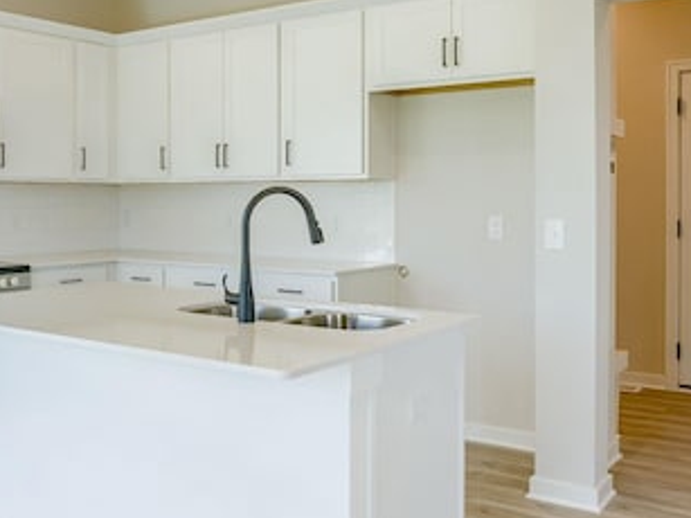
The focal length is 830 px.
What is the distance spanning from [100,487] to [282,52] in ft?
9.13

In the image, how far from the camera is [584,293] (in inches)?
140

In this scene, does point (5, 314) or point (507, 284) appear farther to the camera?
point (507, 284)

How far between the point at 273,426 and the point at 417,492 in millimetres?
510

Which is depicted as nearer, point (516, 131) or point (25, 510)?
point (25, 510)

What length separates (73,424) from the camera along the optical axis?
260 centimetres

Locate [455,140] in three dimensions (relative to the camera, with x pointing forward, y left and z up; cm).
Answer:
(449, -57, 62)

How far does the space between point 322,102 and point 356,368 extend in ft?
8.69

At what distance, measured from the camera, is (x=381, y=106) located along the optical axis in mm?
4476

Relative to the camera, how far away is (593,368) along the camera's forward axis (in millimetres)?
3567

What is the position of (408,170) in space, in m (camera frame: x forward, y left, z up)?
(4.63, -0.33, 0.49)

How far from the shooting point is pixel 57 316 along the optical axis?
2494 mm

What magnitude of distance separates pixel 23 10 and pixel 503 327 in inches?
135

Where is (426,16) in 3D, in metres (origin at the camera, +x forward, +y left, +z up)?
(4.10, -0.38, 1.18)

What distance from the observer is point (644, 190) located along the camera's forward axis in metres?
5.87

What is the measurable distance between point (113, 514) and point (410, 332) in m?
1.07

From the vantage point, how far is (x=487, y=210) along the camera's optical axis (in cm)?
443

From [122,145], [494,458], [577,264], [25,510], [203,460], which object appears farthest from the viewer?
[122,145]

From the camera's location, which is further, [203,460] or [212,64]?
[212,64]

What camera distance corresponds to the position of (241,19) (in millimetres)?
4708

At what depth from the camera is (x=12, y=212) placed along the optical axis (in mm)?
4914

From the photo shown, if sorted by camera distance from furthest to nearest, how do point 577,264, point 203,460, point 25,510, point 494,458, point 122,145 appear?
point 122,145
point 494,458
point 577,264
point 25,510
point 203,460

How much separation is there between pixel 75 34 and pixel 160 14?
2.63 ft
